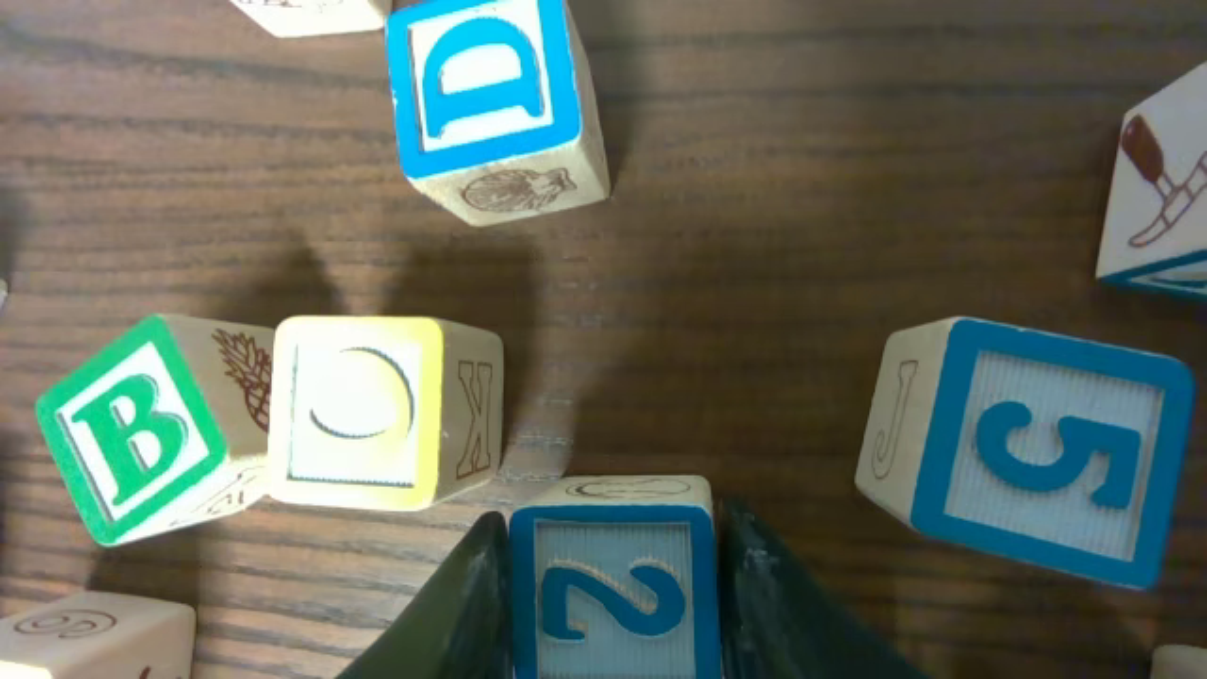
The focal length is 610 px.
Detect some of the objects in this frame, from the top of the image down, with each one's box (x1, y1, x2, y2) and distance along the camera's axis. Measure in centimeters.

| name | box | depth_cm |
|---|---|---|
| wooden toy block | [387, 0, 611, 226] | 9.5 |
| wooden toy block | [1098, 64, 1207, 298] | 9.0 |
| wooden toy block | [38, 315, 273, 545] | 10.2 |
| wooden toy block | [270, 317, 504, 511] | 9.0 |
| wooden toy block | [856, 319, 1194, 588] | 7.6 |
| wooden toy block | [511, 475, 720, 679] | 8.3 |

